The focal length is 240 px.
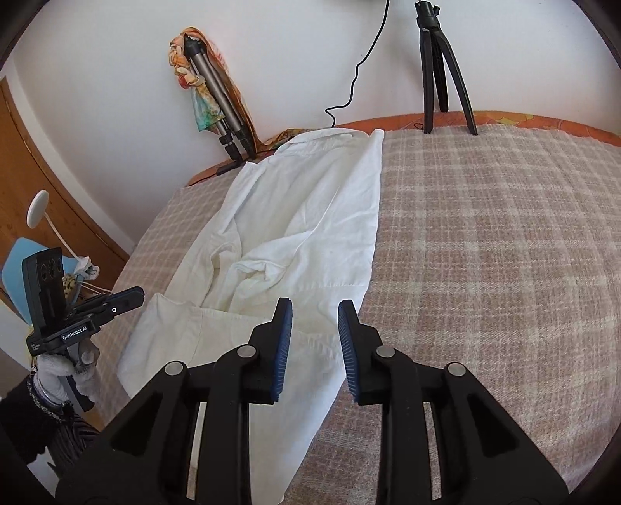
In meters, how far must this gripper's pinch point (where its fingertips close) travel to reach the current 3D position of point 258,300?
0.083

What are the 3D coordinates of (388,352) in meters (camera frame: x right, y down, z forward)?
(0.026, 0.037, 0.074)

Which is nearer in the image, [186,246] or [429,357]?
[429,357]

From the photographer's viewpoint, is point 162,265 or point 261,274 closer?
point 261,274

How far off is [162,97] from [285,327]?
2.170ft

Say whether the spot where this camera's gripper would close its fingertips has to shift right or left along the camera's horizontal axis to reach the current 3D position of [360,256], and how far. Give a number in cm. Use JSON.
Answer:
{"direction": "right", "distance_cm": 3.8}

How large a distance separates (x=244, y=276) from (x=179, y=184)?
2.207 feet

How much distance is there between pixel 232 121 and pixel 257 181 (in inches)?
6.99

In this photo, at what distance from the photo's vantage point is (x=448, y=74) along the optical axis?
0.270 meters

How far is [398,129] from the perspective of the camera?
0.331 meters

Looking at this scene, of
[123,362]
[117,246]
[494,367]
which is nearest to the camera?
[494,367]

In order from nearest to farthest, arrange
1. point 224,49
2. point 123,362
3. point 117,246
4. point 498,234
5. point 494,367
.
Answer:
point 494,367
point 498,234
point 123,362
point 224,49
point 117,246

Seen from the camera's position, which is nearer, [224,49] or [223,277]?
[223,277]

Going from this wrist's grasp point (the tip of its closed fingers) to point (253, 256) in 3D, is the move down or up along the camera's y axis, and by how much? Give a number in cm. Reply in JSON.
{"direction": "up", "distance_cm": 2.6}

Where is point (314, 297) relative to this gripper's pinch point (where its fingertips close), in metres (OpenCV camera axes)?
(0.001, 0.002, 0.047)

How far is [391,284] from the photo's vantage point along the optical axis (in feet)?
0.583

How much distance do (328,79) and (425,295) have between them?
38.8 cm

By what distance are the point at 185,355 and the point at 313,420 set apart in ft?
0.436

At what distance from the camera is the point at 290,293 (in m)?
0.189

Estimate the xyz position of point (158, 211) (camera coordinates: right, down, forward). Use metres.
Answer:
(-0.691, -0.152, 0.913)

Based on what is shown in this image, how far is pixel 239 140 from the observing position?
472 millimetres

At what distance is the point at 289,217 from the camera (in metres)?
0.261

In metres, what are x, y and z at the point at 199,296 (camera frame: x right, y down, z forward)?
(-0.122, 0.055, 0.235)

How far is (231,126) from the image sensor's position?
425mm

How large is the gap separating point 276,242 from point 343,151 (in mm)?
176

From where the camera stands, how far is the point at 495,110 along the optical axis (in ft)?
0.919

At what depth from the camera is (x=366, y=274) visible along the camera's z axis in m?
0.185
